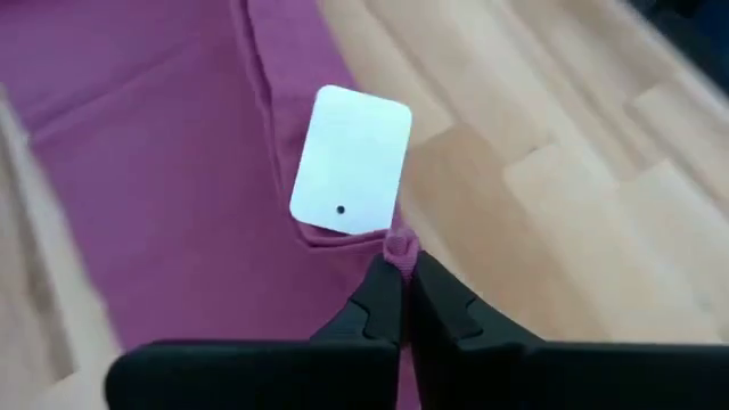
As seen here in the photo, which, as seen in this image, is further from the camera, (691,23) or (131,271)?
(691,23)

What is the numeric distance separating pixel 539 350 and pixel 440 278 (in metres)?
0.049

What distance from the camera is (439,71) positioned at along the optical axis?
223 mm

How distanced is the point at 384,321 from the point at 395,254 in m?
0.035

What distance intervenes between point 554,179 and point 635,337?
0.085 meters

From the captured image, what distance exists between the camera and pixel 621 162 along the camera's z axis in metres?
0.203

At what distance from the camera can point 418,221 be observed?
19.2cm

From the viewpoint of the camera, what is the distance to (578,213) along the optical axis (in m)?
0.193

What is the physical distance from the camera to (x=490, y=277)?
0.182 meters

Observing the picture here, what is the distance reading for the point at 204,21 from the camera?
0.741ft

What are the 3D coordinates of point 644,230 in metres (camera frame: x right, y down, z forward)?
(0.143, 0.011, 0.189)

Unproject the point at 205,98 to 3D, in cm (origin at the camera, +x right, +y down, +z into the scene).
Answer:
(-9.3, -6.3, 21.1)

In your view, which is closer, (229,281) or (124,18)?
(229,281)

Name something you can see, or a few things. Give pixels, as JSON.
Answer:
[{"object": "white tag", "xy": [350, 160]}]

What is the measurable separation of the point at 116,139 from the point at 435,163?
17.8cm

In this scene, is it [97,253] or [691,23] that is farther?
[691,23]

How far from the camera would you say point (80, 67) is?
0.216 metres

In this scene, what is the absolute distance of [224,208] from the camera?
19.2 cm
